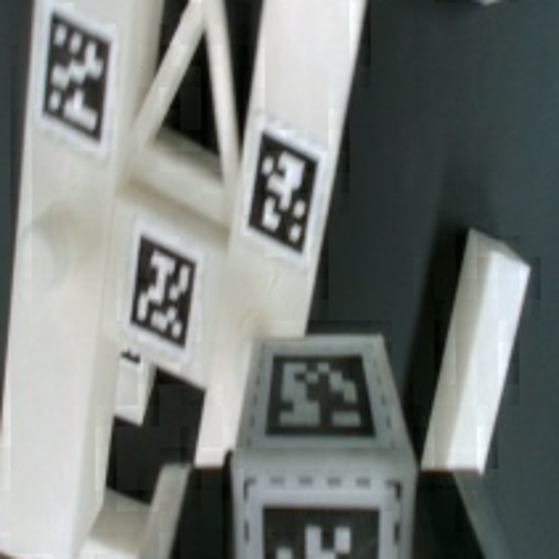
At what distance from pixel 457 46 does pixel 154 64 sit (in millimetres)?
159

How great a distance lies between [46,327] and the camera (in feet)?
0.512

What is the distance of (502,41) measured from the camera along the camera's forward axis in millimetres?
225

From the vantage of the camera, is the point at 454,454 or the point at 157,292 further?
the point at 454,454

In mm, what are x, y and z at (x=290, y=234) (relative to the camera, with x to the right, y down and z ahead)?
(4, -9, 146)

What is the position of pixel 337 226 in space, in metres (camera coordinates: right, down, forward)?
(0.034, -0.018, 0.244)

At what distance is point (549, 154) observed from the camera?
9.17 inches

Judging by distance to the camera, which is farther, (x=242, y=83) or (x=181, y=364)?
(x=242, y=83)

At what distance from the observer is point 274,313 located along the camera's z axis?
150 millimetres

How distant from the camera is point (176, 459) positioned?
27.3 cm

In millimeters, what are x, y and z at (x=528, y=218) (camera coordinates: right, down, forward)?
(144, -20, 239)

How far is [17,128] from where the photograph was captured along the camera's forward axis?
0.242 metres

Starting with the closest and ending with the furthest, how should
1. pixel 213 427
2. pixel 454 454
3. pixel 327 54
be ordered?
1. pixel 327 54
2. pixel 213 427
3. pixel 454 454

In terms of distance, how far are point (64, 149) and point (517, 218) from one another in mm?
231

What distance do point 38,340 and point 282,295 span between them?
0.091 meters

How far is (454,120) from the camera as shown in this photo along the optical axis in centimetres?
23.2

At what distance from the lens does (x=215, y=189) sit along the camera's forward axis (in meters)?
0.153

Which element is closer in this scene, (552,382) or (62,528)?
(62,528)

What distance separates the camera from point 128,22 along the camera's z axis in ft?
0.462

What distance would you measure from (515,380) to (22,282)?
260mm

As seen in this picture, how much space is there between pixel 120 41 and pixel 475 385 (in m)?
0.195

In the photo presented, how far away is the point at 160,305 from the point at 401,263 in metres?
0.148

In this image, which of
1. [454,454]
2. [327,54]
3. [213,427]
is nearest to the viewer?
[327,54]
